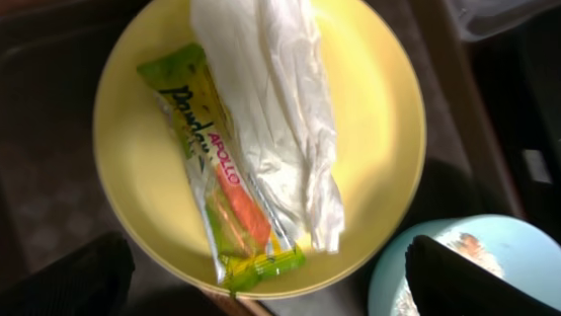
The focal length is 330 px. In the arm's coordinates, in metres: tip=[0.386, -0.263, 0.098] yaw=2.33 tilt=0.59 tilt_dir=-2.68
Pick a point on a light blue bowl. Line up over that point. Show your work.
Light blue bowl: at (540, 269)
Going straight down, the gripper lands at: (235, 212)
Offset right in the picture ~ 0.179 m
Offset up in the picture ~ -0.035 m
Picture right, in the arm's axes = (cos(yaw), sin(yaw)) = (cos(2.33), sin(2.33)) = (-0.688, 0.725)
Picture up, in the arm's axes = (-sin(yaw), cos(yaw)) = (-0.725, -0.688)
Move = offset right * picture right + offset up * picture up = 0.179 * (-0.688, 0.725) + (-0.035) * (-0.725, -0.688) = (-0.098, 0.154) m
New position = tip + move = (0.386, -0.263) + (-0.098, 0.154) = (0.288, -0.109) m
Distance to move = sqrt((-0.098)**2 + 0.154**2) = 0.183 m
Already lined up (within 0.02 m)? 0.183 >= 0.02, so no
